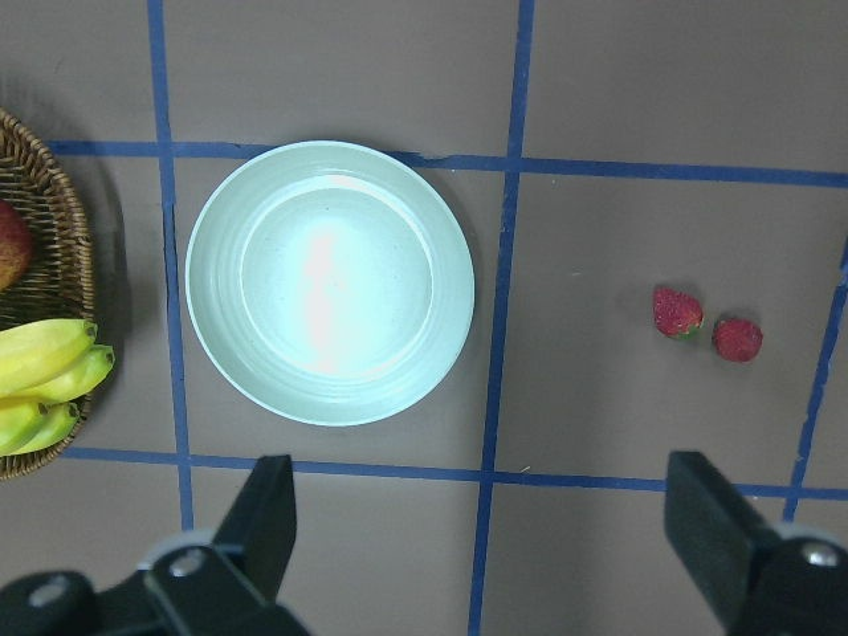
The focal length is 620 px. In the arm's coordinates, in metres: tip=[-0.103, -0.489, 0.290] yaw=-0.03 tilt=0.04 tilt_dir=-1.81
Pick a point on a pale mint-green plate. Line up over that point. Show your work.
Pale mint-green plate: pixel (331, 274)
Where the gripper would land: (463, 278)
Gap right in the picture ≈ -0.091 m
Gap up in the picture ≈ 0.001 m
Picture right, in the arm's axes = (cos(yaw), sin(yaw)) = (cos(-0.03), sin(-0.03)) = (1.000, -0.030)
Picture up, in the arm's axes = (-sin(yaw), cos(yaw)) = (0.030, 1.000)
Move = gap right × picture right + gap up × picture up = -0.091 × (1.000, -0.030) + 0.001 × (0.030, 1.000) = (-0.091, 0.004) m
New position = tip + move = (-0.103, -0.489) + (-0.091, 0.004) = (-0.194, -0.485) m
Length of the move = √((-0.091)² + 0.004²) = 0.091 m
Lined up to begin with (within 0.02 m)? 0.091 ≥ 0.02, so no
